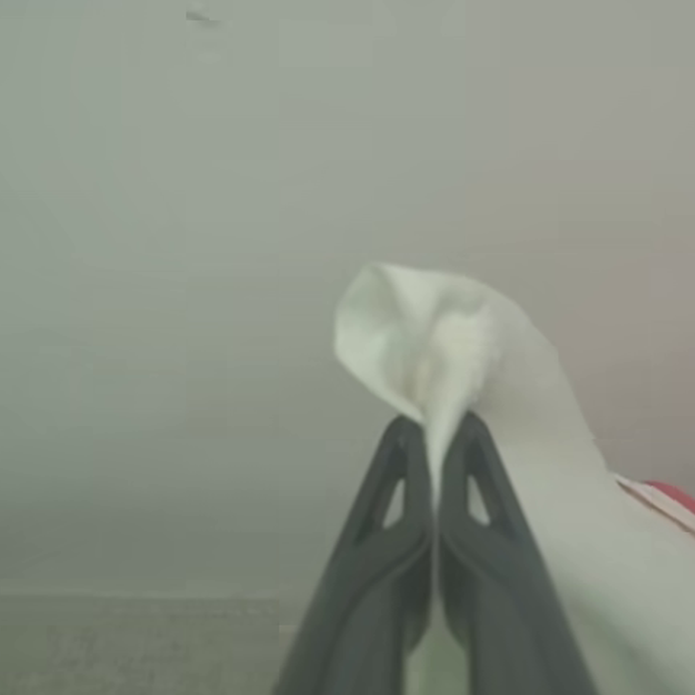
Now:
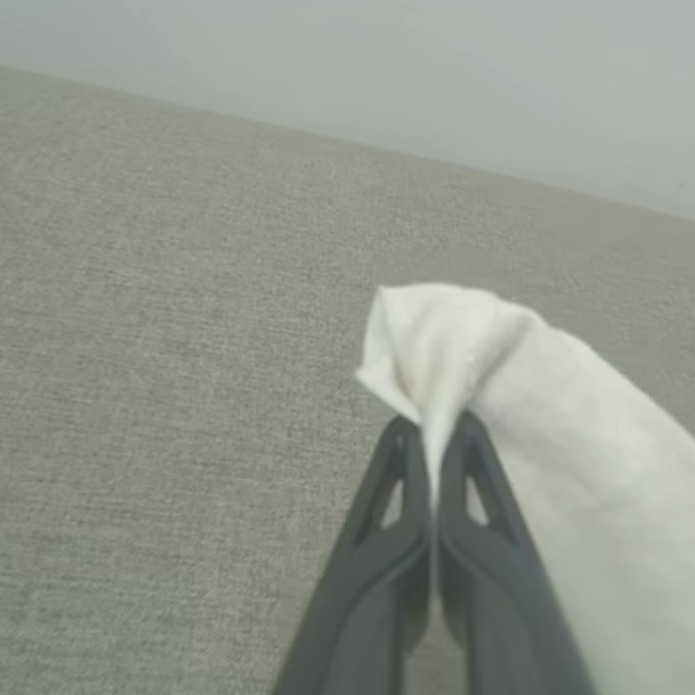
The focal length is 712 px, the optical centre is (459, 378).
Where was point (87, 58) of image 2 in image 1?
[71, 441]
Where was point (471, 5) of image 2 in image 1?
[635, 343]
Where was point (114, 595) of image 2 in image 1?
out of view
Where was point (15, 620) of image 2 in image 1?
out of view
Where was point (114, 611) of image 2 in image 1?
out of view
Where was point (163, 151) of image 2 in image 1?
out of view
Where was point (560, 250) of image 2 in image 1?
out of view
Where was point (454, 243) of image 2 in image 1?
out of view
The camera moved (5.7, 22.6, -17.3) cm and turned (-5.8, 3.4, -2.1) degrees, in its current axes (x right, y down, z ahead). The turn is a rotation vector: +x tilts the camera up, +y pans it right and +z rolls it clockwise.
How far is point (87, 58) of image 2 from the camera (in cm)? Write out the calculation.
Match in image 1: (71, 441)
Lens distortion: small
Without the rotation = (71, 441) rotated by (5.8, -3.4, 2.1) degrees = (15, 354)
Shift in y = 354 - 58 = 296 px
Pixels from centre = 354 - 378 = -24 px
Depth = (focal length × move down - pixels from centre × move ahead) / shift = (712 × 22.6 - (-24) × (-17.3)) / 296 = (16091.2 - 415.2) / 296 = 15676 / 296 = 53.0 cm
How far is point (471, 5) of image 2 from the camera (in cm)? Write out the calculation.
Match in image 1: (635, 343)
Lens distortion: small
Without the rotation = (635, 343) rotated by (5.8, -3.4, 2.1) degrees = (595, 277)
Shift in y = 277 - 5 = 272 px
Pixels from centre = 277 - 378 = -101 px
Depth = (focal length × move down - pixels from centre × move ahead) / shift = (712 × 22.6 - (-101) × (-17.3)) / 272 = (16091.2 - 1747.3) / 272 = 14343.9 / 272 = 52.7 cm
